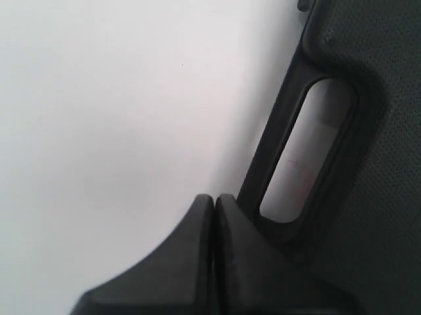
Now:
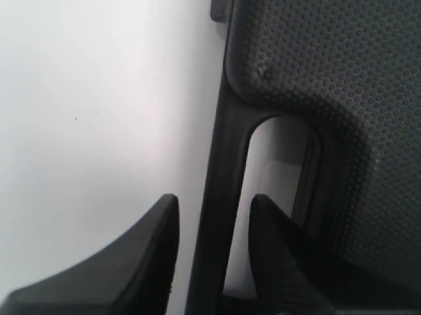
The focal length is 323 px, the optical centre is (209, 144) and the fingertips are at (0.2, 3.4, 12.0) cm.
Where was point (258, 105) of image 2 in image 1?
[319, 65]
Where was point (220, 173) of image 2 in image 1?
[280, 112]
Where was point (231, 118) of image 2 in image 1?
[297, 73]
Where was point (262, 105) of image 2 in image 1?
[322, 64]
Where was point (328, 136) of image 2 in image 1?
[363, 94]
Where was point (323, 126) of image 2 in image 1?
[361, 86]
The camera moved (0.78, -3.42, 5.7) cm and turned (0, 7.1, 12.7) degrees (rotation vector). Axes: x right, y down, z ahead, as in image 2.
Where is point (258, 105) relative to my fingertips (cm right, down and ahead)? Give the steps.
In image 1: (319, 65)
Lens distortion: small
Without the rotation = (319, 65) rotated by (0, -7.1, -12.7) degrees = (257, 50)
Disparity in y = 50 − 105 = -55 px
Pixels from centre = 50 − 144 = -94 px
Depth = (focal length × move down − pixels from centre × move ahead) / disparity = (323 × (-3.42) − (-94) × 5.7) / (-55) = (-1104.66 − (-535.8)) / (-55) = -568.86 / (-55) = 10.3 cm
Right of the camera = (x − centre x) × depth / focal length = (258 − 209) × 10.3 / 323 = 1.6 cm
Down from the camera = (y − centre y) × depth / focal length = (105 − 144) × 10.3 / 323 = -1.2 cm
From the fingertips = (right, down, depth) − fingertips = (1.6, -1.2, 10.3) − (0.2, 3.4, 12.0) = (1.4, -4.6, -1.7) cm
Between the fingers? no
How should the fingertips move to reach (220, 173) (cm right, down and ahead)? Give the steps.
In image 1: (280, 112)
Lens distortion: small
Without the rotation = (280, 112) rotated by (0, -7.1, -12.7) degrees = (231, 102)
Disparity in y = 102 − 173 = -71 px
Pixels from centre = 102 − 144 = -42 px
Depth = (focal length × move down − pixels from centre × move ahead) / disparity = (323 × (-3.42) − (-42) × 5.7) / (-71) = (-1104.66 − (-239.4)) / (-71) = -865.26 / (-71) = 12.2 cm
Right of the camera = (x − centre x) × depth / focal length = (220 − 209) × 12.2 / 323 = 0.4 cm
Down from the camera = (y − centre y) × depth / focal length = (173 − 144) × 12.2 / 323 = 1.1 cm
From the fingertips = (right, down, depth) − fingertips = (0.4, 1.1, 12.2) − (0.2, 3.4, 12.0) = (0.2, -2.3, 0.2) cm
Between the fingers? no
